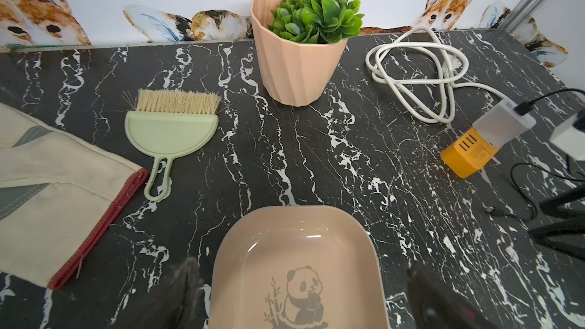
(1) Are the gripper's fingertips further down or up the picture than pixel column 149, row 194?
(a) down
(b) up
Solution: (a)
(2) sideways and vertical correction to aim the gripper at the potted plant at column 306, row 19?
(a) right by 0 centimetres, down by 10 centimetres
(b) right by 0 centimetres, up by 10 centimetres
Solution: (b)
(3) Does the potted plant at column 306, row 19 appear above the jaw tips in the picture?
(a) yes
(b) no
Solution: (a)
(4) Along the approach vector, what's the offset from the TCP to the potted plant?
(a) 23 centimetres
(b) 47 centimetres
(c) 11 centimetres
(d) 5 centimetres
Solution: (a)
